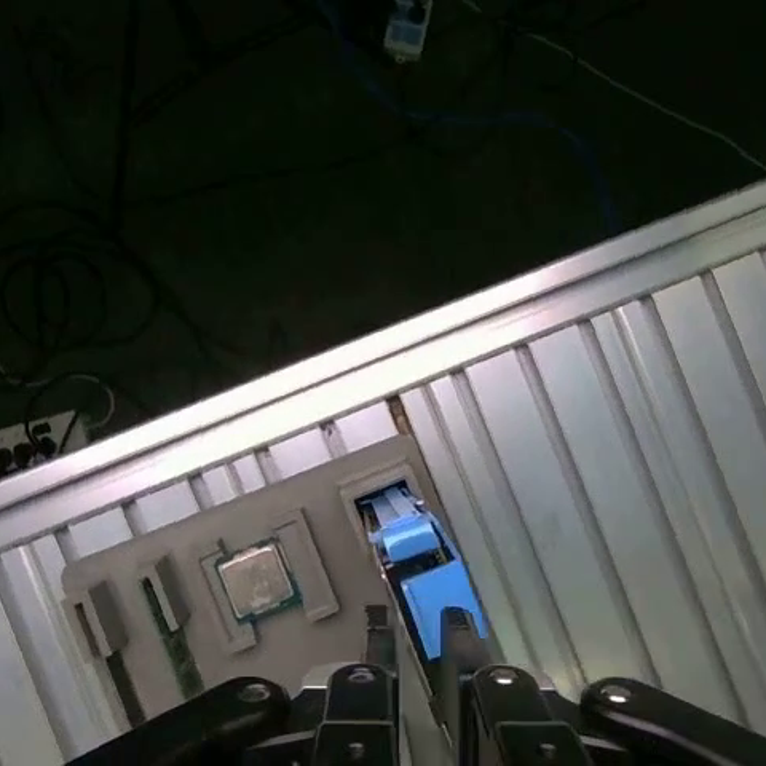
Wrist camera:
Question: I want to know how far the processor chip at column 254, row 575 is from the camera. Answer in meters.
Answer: 0.332 meters

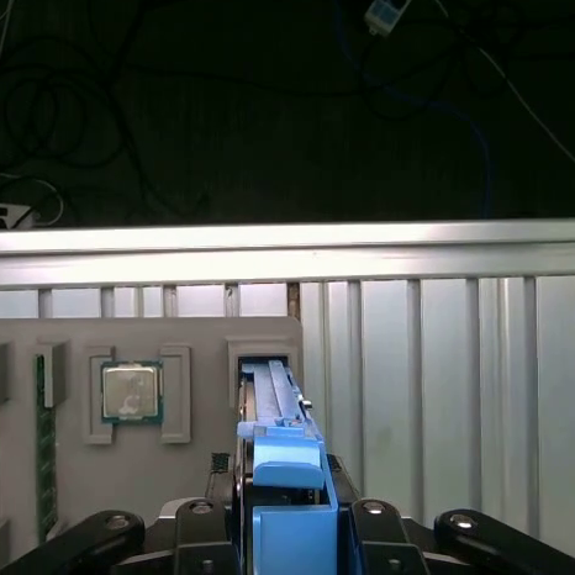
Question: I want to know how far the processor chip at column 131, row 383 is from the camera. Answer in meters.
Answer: 0.292 meters

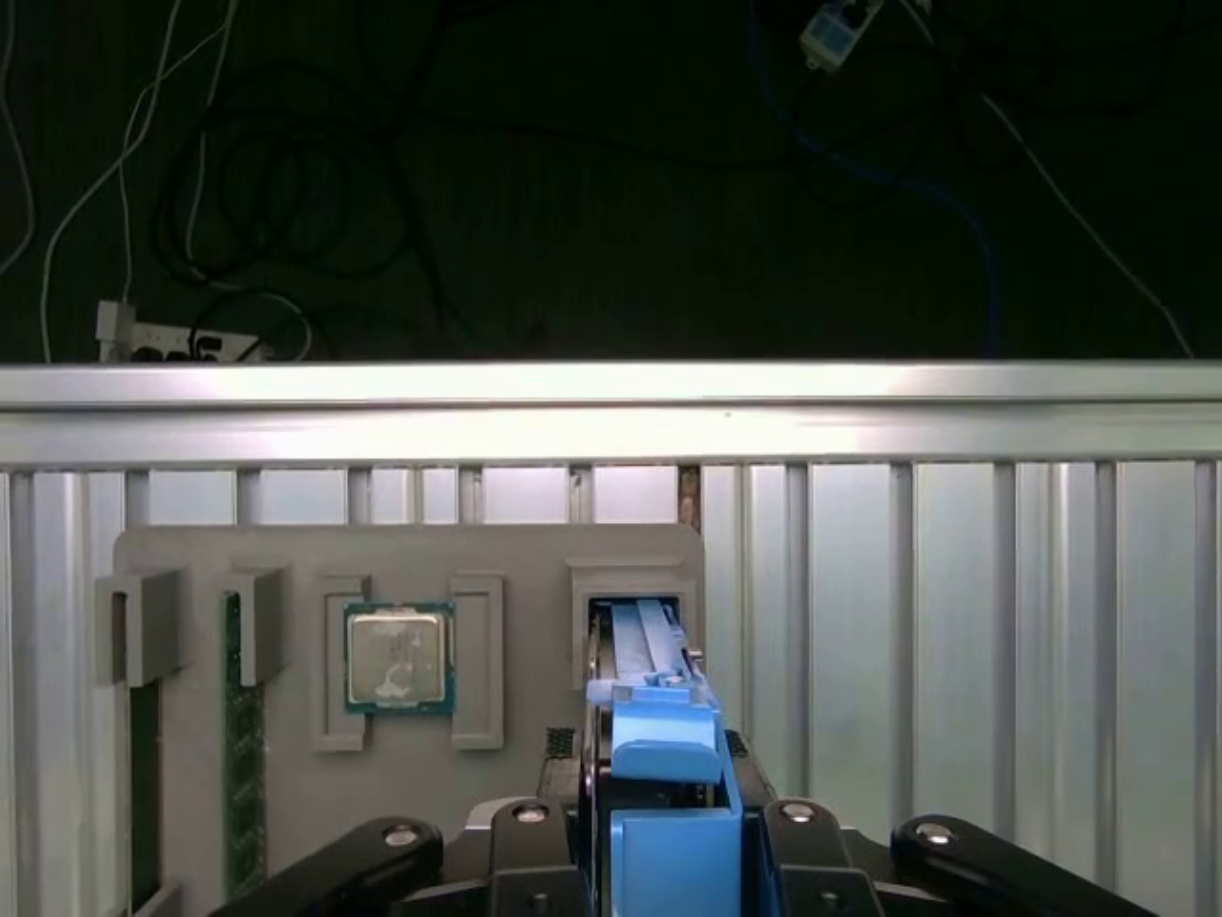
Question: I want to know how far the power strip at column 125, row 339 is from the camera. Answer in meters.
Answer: 1.059 meters

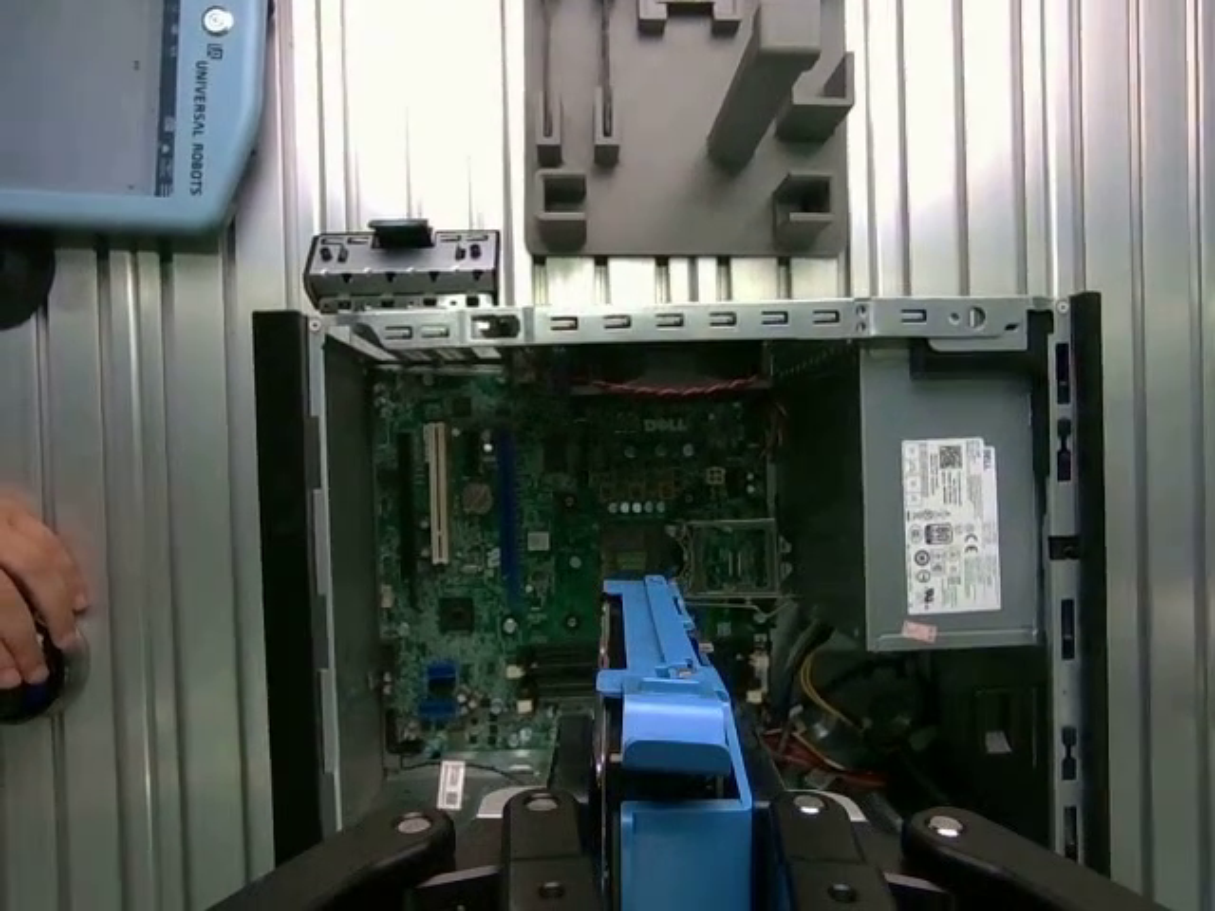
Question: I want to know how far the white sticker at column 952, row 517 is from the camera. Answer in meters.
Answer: 0.332 meters

